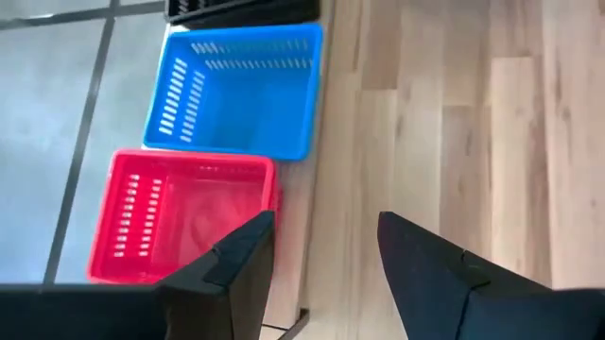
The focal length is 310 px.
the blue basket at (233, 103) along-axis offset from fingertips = 24 cm.
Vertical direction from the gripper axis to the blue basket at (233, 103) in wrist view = Up.
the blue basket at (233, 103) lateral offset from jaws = Left: 9 cm.
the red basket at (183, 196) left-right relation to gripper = Left.
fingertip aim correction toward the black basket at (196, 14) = Left: 13 cm and up: 10 cm.
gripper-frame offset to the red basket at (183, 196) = Left: 14 cm, down: 8 cm and forward: 19 cm.
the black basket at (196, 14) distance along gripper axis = 26 cm.
